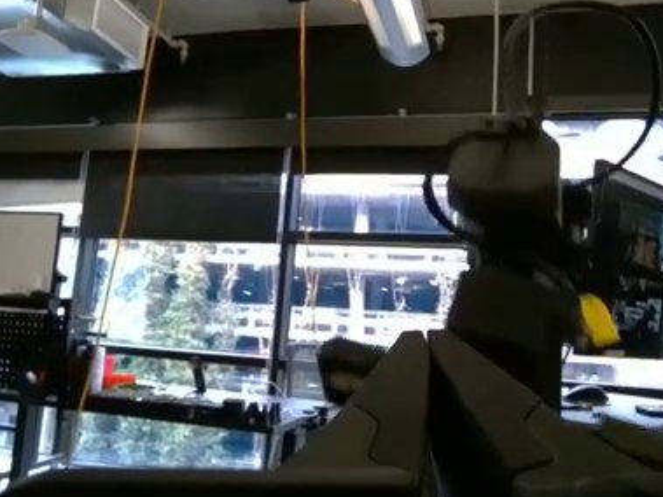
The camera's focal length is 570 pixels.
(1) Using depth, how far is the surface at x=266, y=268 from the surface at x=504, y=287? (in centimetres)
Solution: 337.6cm
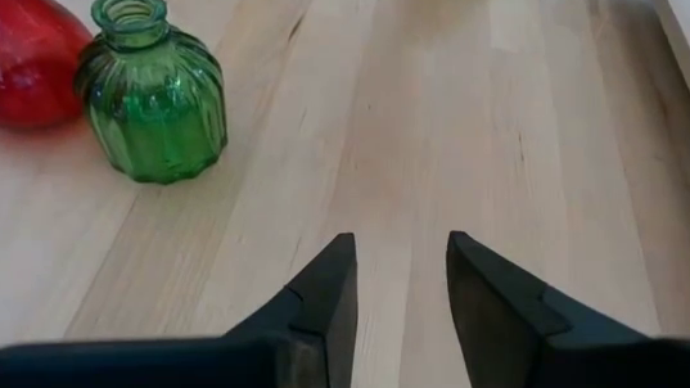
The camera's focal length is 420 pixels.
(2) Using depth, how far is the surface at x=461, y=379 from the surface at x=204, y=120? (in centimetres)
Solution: 16.9cm
